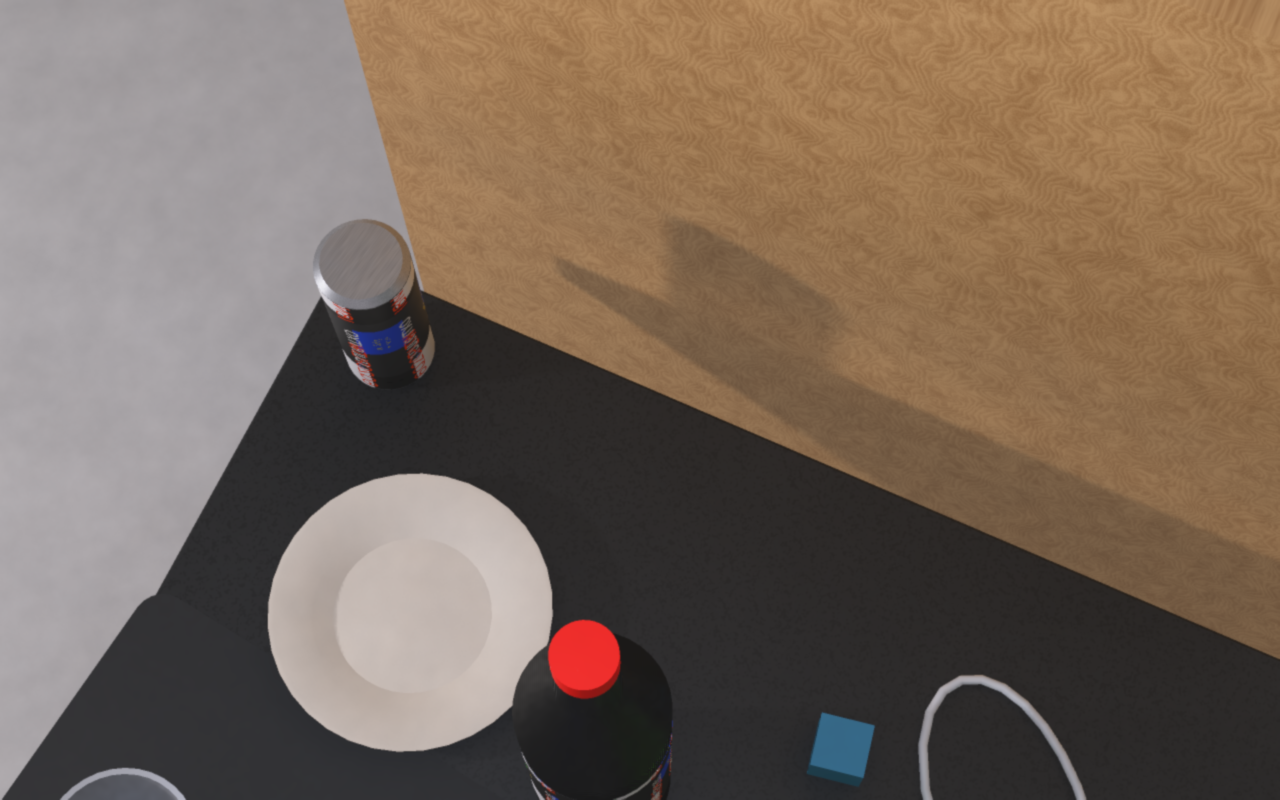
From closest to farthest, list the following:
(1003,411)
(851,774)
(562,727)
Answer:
(562,727)
(851,774)
(1003,411)

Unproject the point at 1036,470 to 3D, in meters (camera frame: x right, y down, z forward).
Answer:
(0.247, 0.044, 1.295)

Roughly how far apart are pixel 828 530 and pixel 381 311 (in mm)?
290

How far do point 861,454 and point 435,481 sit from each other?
0.342 metres

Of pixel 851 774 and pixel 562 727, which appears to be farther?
pixel 851 774

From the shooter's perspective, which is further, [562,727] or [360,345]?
[360,345]

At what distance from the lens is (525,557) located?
1.183 metres

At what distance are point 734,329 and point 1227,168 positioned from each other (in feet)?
1.519

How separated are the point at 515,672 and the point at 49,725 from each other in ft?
2.830

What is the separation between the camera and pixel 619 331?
1401mm

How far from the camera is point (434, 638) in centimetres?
117.9

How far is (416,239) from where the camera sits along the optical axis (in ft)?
4.638

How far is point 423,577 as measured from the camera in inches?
46.88

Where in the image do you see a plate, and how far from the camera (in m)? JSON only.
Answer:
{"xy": [409, 612], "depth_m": 1.184}

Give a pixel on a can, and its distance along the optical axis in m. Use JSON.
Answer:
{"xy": [375, 303], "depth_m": 1.111}

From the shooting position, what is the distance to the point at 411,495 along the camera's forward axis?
1.198 metres

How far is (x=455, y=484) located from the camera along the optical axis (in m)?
1.197

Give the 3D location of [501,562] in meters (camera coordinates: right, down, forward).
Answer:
(-0.079, 0.093, 1.187)

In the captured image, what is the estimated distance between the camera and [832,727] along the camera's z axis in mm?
1134
